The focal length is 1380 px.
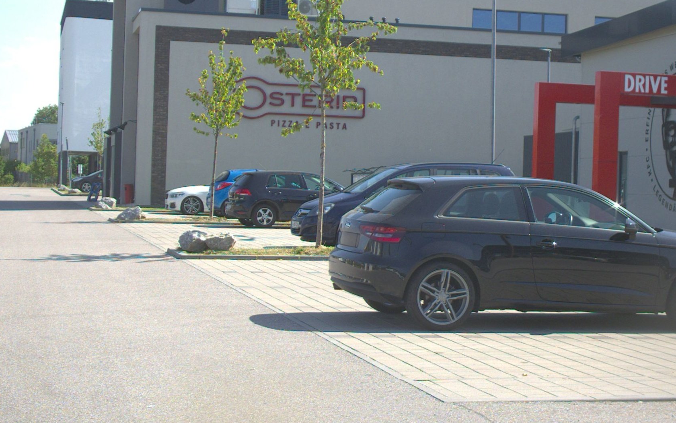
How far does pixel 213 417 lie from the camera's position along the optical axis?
8.20 m

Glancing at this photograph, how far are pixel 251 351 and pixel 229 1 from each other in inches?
1596

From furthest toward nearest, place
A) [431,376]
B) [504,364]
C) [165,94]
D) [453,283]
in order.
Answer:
[165,94] → [453,283] → [504,364] → [431,376]

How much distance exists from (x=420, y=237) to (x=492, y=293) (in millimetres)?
845

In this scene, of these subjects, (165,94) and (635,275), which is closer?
(635,275)

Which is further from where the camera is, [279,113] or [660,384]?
[279,113]

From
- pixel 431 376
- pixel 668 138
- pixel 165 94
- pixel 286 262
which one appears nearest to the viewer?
pixel 431 376

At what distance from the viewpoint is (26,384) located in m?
9.52

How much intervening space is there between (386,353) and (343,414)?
9.22ft

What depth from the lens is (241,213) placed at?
35.3 metres

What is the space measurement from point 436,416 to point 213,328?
16.1 feet

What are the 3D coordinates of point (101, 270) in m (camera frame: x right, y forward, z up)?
(-3.41, 19.80, -0.84)

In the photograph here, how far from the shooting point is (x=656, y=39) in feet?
119

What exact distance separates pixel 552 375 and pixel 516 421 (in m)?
2.25

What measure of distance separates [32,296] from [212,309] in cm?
259

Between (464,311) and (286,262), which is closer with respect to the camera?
(464,311)

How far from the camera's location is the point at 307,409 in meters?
8.56

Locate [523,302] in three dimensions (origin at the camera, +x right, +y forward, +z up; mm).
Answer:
(1694, 12594, -828)

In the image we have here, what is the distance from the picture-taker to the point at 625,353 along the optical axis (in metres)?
11.8

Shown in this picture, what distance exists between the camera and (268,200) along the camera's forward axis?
34.6 meters

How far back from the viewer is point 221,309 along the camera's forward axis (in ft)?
47.4

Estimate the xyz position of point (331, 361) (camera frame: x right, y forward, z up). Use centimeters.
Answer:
(-5, 1063, -114)

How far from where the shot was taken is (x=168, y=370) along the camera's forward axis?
33.4 ft
